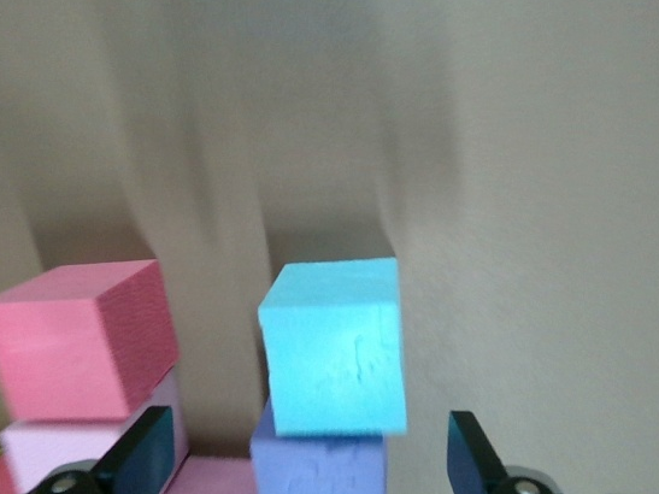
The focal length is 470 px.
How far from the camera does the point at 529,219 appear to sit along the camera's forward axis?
0.743 ft

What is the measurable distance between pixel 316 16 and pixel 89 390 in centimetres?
20.0

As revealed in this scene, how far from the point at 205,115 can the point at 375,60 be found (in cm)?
8.6

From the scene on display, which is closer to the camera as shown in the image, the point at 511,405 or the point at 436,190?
the point at 436,190

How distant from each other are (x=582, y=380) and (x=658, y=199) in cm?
10.0

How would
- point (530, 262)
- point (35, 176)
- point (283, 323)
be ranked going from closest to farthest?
1. point (283, 323)
2. point (530, 262)
3. point (35, 176)

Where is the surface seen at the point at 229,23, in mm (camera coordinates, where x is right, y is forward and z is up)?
(-46, 220, 104)

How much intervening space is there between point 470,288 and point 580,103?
0.10 meters

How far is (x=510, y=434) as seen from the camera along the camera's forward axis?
0.26 m

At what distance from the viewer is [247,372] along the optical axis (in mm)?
269

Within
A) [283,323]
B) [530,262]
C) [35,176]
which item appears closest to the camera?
[283,323]

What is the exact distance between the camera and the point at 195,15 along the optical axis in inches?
8.68

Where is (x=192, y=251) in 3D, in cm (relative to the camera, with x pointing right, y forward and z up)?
(-7.4, 25.3, -0.2)

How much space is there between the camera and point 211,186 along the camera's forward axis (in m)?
0.24

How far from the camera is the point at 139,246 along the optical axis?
255 millimetres

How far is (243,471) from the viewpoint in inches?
10.84

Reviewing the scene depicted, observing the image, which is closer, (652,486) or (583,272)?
(583,272)

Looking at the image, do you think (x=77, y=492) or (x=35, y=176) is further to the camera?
(x=35, y=176)

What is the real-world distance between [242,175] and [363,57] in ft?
0.27

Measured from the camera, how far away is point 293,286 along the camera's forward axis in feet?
0.70

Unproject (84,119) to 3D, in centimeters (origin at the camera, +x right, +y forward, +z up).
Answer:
(-12.4, 24.0, 6.4)

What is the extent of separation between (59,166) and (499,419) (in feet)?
0.90

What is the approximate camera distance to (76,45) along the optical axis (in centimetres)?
23.1
